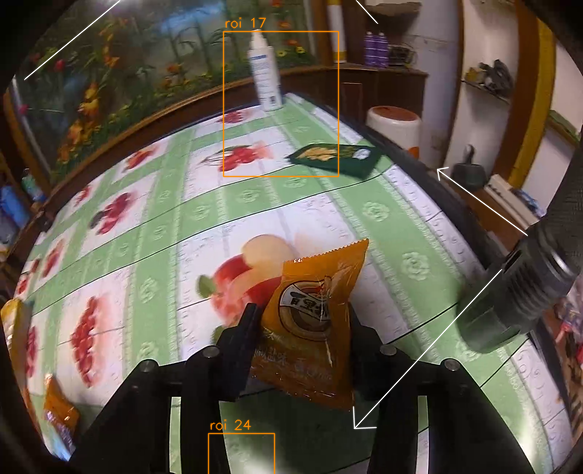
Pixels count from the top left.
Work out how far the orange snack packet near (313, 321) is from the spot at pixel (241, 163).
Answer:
21.6 cm
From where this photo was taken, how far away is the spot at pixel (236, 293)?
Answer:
14.6 cm
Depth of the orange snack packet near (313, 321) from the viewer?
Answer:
10.3 cm
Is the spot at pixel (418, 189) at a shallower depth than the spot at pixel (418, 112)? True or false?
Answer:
true
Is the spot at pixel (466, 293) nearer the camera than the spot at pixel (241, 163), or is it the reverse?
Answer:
the spot at pixel (466, 293)
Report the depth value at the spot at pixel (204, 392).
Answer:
5.6 cm
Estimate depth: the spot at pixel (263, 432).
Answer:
9.1 cm
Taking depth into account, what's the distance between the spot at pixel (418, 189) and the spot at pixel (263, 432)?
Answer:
21.5 cm
